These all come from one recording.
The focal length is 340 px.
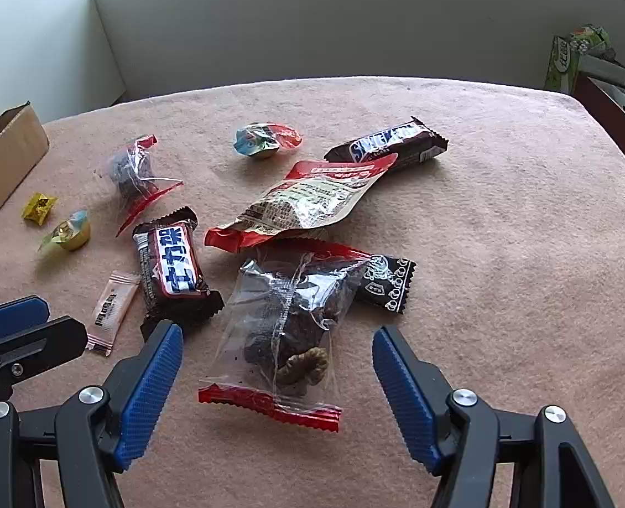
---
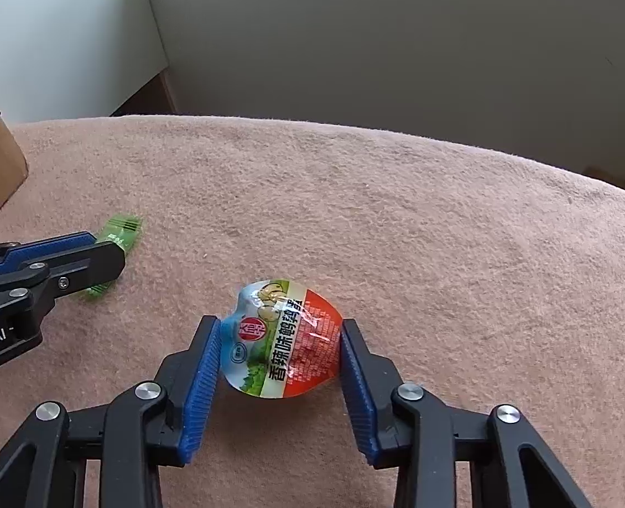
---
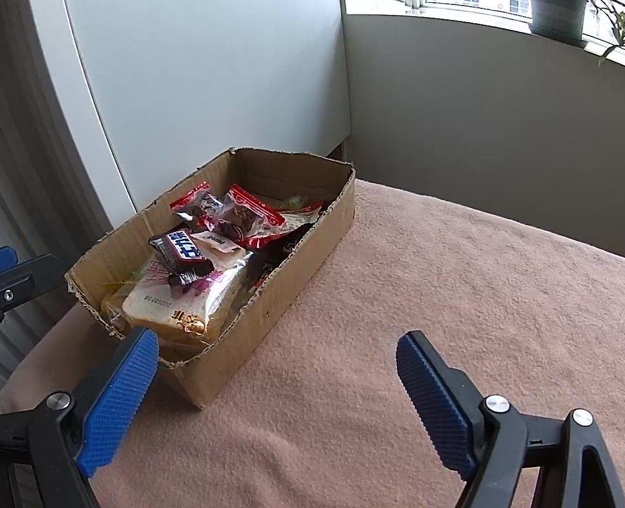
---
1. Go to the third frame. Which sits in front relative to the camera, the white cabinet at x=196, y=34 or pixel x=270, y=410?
pixel x=270, y=410
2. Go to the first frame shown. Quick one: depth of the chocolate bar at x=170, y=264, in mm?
150mm
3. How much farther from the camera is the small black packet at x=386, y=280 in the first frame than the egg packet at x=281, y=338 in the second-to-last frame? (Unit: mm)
48mm
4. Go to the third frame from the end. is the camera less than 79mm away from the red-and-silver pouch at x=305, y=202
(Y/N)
N
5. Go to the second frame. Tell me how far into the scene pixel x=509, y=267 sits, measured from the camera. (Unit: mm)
141mm
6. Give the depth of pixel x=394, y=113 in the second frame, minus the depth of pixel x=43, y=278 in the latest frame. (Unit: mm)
487mm
